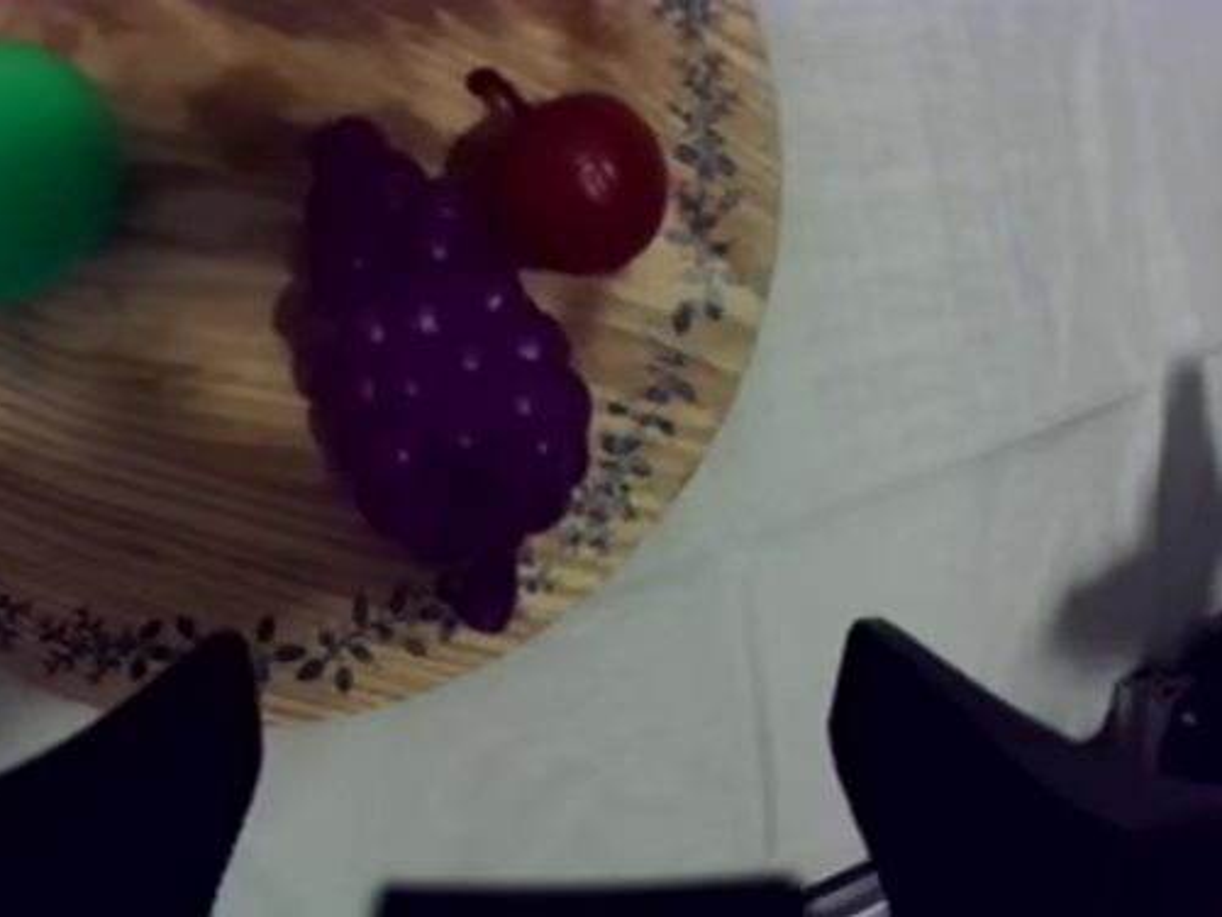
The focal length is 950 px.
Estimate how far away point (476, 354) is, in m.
0.23
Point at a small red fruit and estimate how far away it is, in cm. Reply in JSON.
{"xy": [574, 169], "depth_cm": 22.3}
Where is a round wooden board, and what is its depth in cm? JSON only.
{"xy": [57, 462], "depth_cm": 25.1}
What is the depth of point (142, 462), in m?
0.26
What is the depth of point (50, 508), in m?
0.25
